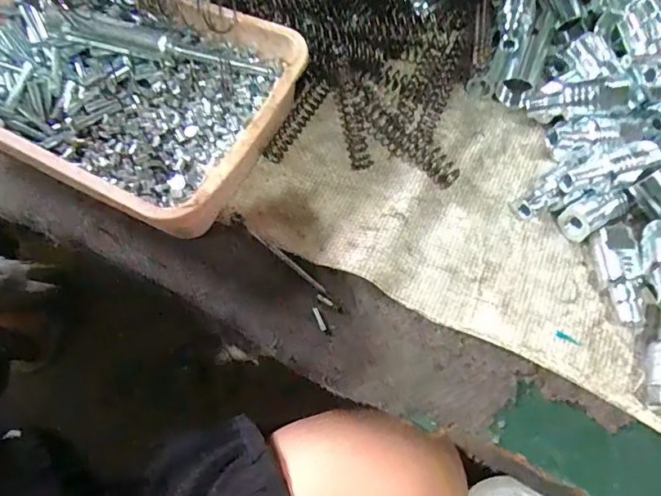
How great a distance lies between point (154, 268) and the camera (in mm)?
271

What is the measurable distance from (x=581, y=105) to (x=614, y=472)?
0.622 ft

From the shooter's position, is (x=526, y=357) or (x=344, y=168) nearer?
(x=526, y=357)

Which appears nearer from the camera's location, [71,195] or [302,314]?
[302,314]

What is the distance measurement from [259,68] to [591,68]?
0.194 meters

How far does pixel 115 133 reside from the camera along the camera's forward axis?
0.946 feet

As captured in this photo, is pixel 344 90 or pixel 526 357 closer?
pixel 526 357

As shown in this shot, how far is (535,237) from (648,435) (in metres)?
0.110

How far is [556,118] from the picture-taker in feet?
0.961

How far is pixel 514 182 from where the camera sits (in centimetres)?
29.7

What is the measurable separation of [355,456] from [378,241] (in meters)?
0.136

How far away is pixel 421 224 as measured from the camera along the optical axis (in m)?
0.280

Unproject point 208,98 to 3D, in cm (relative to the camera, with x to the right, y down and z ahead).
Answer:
(-7.3, -9.0, 29.7)

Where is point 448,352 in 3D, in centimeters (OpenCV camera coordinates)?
(6.0, 5.3, 25.3)

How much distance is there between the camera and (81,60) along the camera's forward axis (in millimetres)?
308

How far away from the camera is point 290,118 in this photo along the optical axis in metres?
0.308

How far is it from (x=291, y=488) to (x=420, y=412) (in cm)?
11.2

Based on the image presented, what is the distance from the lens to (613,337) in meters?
0.257

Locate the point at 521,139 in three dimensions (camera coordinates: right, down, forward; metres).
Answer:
(0.120, -0.068, 0.313)

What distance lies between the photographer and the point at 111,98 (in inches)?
11.68

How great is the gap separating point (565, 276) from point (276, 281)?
156mm
